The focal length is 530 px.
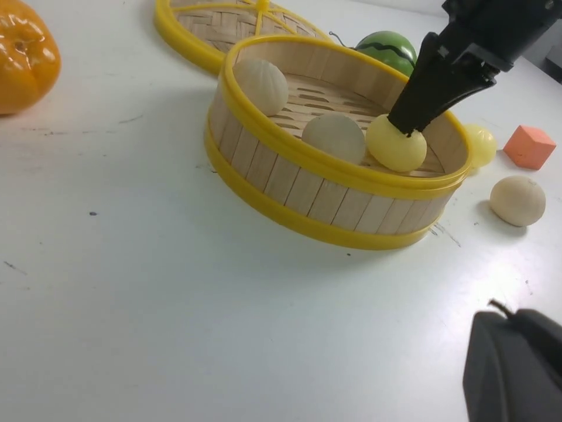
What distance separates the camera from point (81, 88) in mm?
435

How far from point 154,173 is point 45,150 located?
0.072 metres

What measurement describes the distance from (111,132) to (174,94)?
9.1 centimetres

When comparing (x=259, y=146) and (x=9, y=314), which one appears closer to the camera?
(x=9, y=314)

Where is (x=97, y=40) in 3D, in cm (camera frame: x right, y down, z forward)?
(-17.1, -15.9, 50.5)

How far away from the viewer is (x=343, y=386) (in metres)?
0.295

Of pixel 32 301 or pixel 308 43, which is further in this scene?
pixel 308 43

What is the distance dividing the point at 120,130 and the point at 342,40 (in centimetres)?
43.4

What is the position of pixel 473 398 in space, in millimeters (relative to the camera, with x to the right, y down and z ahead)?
(40, 39, 109)

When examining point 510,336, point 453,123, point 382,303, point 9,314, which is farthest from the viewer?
point 453,123

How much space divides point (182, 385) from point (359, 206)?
173 millimetres

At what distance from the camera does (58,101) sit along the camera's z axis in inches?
16.23

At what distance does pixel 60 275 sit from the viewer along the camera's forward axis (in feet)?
0.961

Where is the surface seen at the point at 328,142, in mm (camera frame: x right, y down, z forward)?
(35, -51, 392)

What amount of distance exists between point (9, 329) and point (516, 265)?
383 millimetres

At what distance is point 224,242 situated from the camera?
0.354 m

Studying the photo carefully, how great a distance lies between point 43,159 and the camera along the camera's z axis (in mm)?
358

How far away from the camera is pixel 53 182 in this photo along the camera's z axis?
0.345m

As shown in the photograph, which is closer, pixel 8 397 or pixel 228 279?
pixel 8 397

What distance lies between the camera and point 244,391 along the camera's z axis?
0.896 feet

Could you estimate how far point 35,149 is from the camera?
363mm

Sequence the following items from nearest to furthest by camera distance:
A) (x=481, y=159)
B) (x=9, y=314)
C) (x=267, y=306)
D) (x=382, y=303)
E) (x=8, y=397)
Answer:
(x=8, y=397), (x=9, y=314), (x=267, y=306), (x=382, y=303), (x=481, y=159)

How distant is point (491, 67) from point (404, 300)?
178mm
